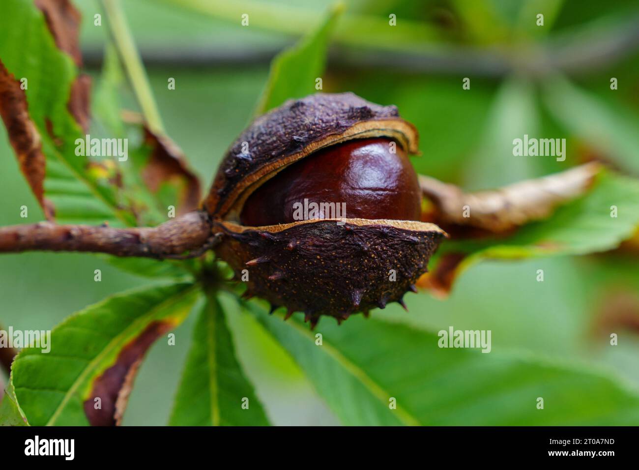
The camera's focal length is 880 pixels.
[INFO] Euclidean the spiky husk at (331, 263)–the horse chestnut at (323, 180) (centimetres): 1.9
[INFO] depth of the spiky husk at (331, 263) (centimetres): 18.8
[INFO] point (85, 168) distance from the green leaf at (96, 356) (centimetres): 4.8
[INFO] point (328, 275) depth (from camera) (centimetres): 18.9
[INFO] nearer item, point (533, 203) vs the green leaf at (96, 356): green leaf at (96, 356)
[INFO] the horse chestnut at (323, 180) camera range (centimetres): 19.4
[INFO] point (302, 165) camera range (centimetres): 19.7
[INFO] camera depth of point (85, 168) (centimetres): 22.2
